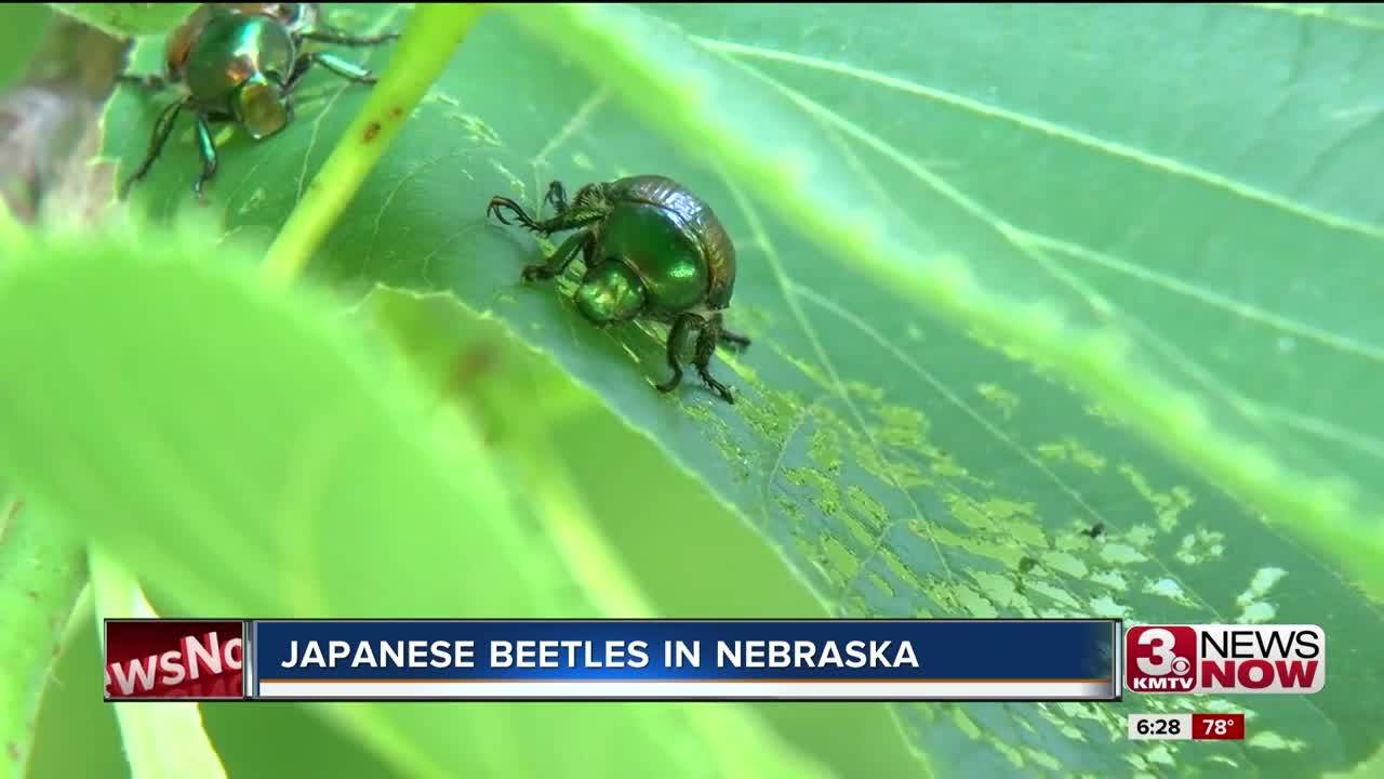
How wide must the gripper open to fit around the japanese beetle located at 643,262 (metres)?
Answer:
Approx. 0.007 m.
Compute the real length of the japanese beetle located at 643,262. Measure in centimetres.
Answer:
Approx. 1.2 cm.
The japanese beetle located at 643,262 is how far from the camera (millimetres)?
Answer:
Approx. 78 mm.
